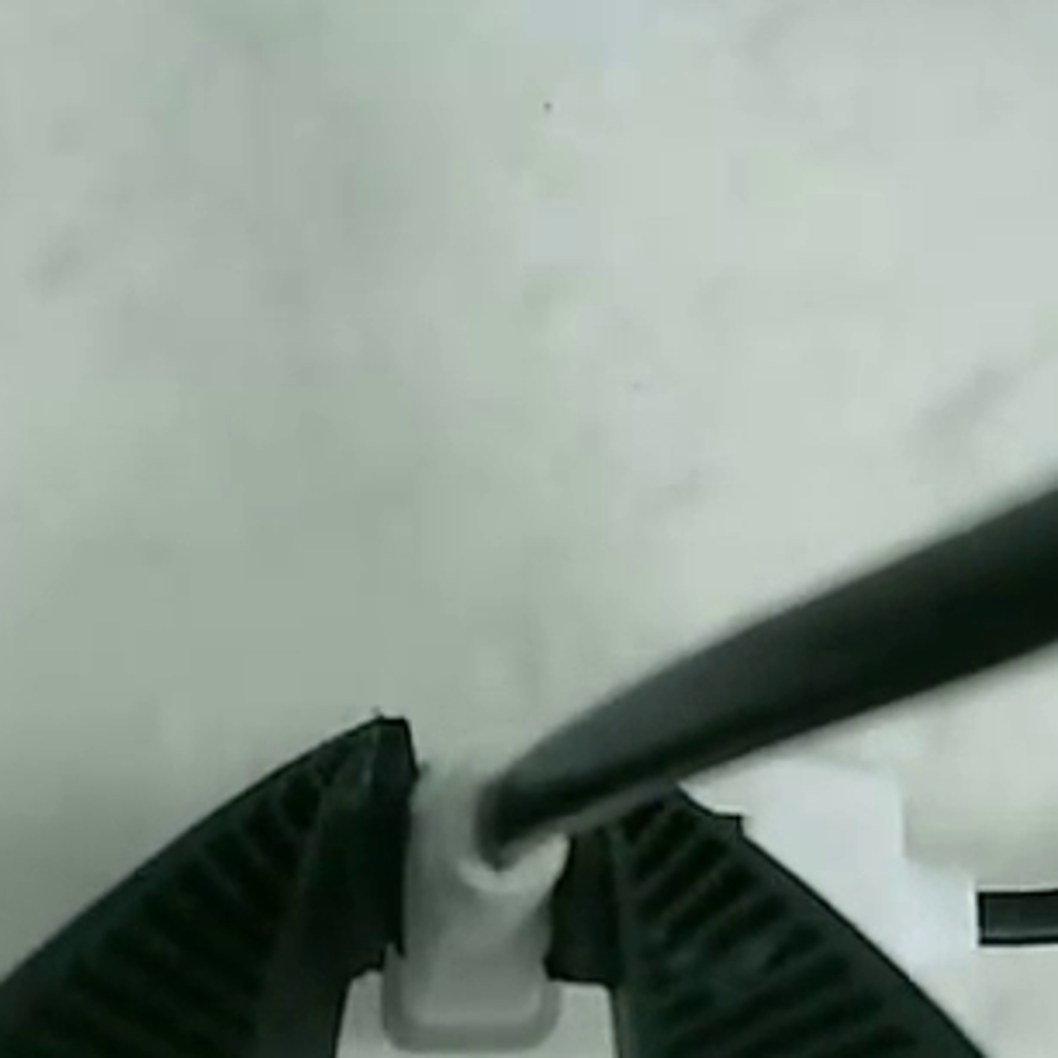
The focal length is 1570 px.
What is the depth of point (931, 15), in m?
0.199
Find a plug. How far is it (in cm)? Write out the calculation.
Pixel: (465, 928)
Edge pixels: (402, 907), (547, 914)
Apparent span = sqrt((547 - 402)**2 + (914 - 907)**2) = 145 px
Real span ~ 1.2 cm
Distance = focal length * real span / apparent span = 1570 * 1.2 / 145 = 13.0 cm
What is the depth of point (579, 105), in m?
0.196
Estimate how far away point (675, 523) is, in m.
0.178
